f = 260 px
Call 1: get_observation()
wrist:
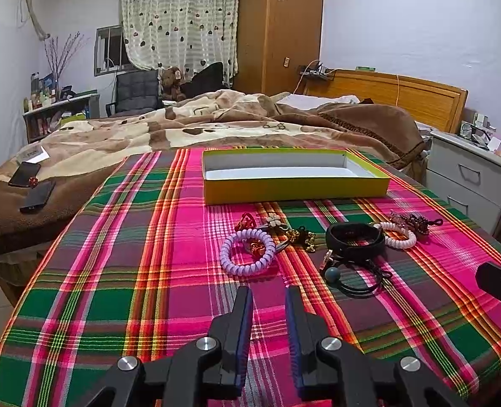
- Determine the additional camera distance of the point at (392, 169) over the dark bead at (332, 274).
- approx. 0.312 metres
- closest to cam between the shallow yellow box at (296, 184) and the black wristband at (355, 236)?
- the black wristband
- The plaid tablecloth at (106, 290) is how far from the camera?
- approx. 0.185 metres
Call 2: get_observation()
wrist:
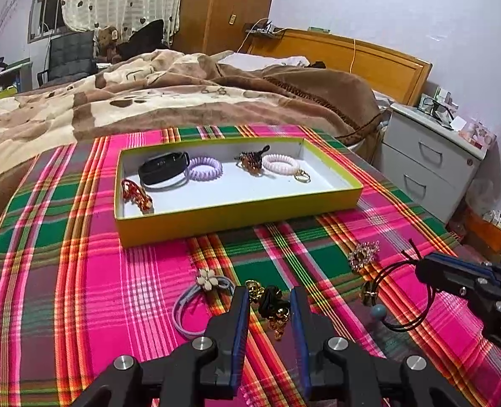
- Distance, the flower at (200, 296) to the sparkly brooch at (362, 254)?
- approx. 0.160 metres
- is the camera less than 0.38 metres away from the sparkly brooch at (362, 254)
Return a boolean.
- true
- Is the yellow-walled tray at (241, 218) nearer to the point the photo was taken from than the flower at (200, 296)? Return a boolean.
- false
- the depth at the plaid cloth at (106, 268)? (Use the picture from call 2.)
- approx. 0.193 metres
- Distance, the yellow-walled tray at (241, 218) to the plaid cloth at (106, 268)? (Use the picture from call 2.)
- approx. 0.135 metres
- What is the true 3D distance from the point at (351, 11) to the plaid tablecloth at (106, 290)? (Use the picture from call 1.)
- approx. 2.350 metres
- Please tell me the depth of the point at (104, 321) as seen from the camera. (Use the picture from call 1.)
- approx. 0.155 metres
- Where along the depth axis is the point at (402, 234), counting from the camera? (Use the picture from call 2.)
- approx. 0.288 metres
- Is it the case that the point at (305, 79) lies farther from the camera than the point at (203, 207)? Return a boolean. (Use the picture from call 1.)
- true
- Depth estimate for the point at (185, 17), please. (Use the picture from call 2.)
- approx. 1.904 metres
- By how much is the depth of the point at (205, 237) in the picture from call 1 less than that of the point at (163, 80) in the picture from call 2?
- 0.733 metres
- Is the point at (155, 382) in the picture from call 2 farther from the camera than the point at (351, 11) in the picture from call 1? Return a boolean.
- false
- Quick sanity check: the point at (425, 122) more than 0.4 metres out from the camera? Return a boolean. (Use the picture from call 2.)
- true
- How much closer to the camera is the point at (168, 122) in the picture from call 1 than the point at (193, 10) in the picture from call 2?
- 0.649 metres
